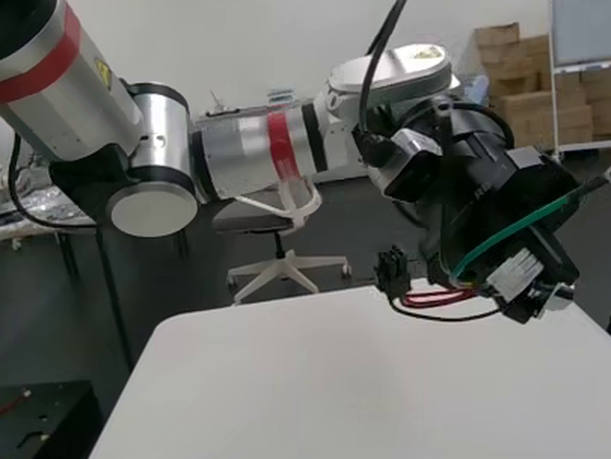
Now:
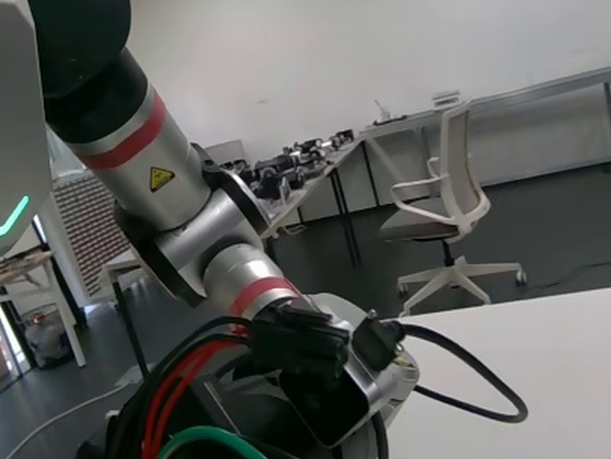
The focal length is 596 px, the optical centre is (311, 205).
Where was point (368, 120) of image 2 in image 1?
[201, 110]
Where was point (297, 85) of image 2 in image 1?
[128, 67]
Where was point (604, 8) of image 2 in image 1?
[425, 26]
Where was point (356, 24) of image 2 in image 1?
[194, 12]
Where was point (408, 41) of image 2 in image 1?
[245, 35]
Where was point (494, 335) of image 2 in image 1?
[348, 317]
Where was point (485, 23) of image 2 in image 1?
[320, 26]
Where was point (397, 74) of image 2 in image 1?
[233, 67]
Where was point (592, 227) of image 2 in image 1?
[408, 225]
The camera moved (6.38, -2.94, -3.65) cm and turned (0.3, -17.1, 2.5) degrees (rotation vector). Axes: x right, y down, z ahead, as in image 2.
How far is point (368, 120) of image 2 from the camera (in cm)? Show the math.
Match in image 1: (201, 110)
Lens distortion: small
Corrected for the turn = (201, 110) rotated by (-0.3, 17.1, -2.5) degrees = (376, 115)
Disparity in x = 376 - 368 = 8 px, too small to triangulate
Estimated depth: about 497.1 cm
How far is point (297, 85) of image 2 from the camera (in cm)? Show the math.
Match in image 1: (128, 67)
Lens distortion: small
Corrected for the turn = (128, 67) rotated by (-0.3, 17.1, -2.5) degrees = (306, 80)
Disparity in x = 306 - 297 = 9 px, too small to triangulate
Estimated depth: about 502.6 cm
